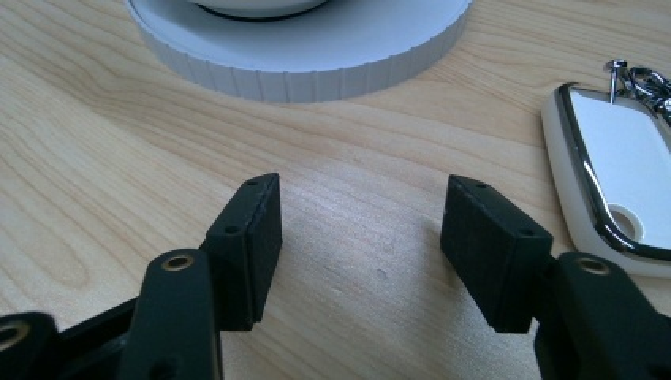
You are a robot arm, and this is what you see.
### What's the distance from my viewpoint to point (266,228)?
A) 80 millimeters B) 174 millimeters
A) 80 millimeters

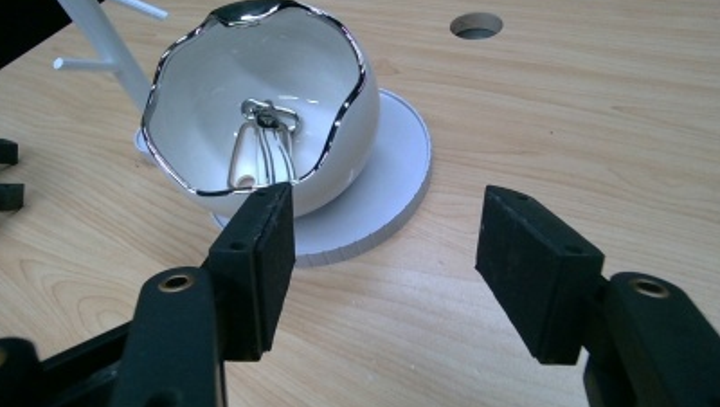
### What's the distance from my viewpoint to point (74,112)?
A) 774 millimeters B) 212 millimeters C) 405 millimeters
C) 405 millimeters

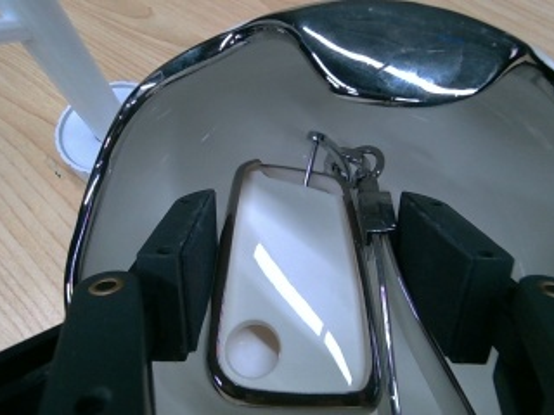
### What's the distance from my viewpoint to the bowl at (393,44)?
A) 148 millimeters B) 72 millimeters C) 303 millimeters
B) 72 millimeters

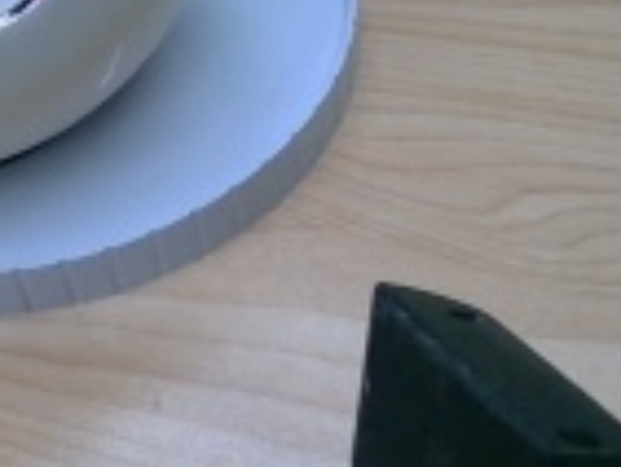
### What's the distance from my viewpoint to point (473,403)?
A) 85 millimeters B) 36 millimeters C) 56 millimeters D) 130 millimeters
A) 85 millimeters

